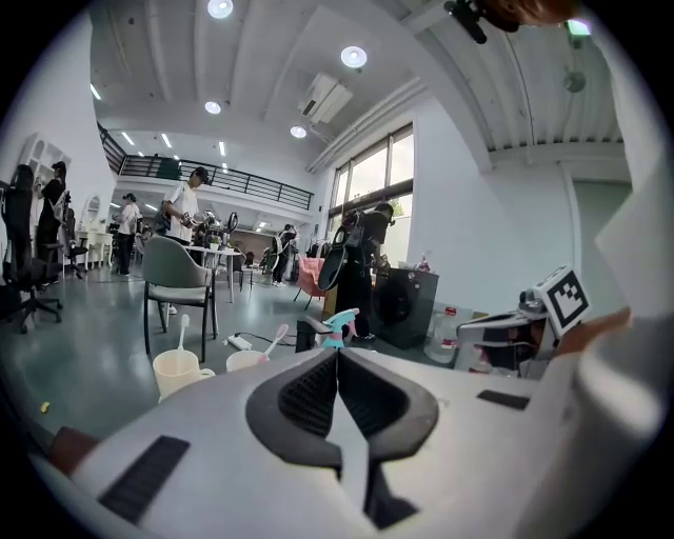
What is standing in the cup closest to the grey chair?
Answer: A toothbrush
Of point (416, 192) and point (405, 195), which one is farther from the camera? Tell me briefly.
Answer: Farther: point (405, 195)
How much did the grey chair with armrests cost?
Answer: The photo can't show what the chair cost.
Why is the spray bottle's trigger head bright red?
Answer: The spray bottle's trigger head isn't red; it is light blue.
